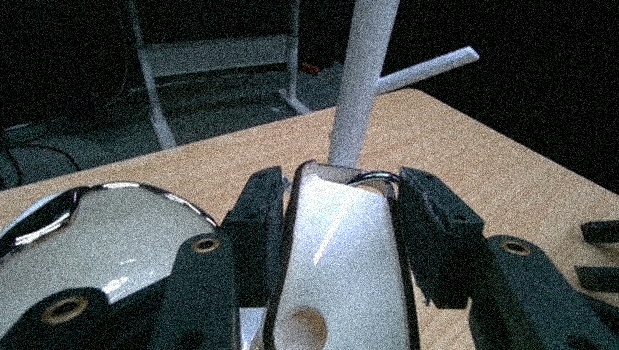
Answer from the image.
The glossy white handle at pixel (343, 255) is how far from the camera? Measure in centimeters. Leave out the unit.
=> 7.9
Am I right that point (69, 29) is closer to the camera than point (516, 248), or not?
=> No.
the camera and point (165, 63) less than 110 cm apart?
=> No.
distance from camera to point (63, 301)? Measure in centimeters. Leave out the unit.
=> 5.3
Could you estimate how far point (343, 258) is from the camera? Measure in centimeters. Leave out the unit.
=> 7.9
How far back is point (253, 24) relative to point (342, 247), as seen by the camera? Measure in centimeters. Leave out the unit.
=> 167.0
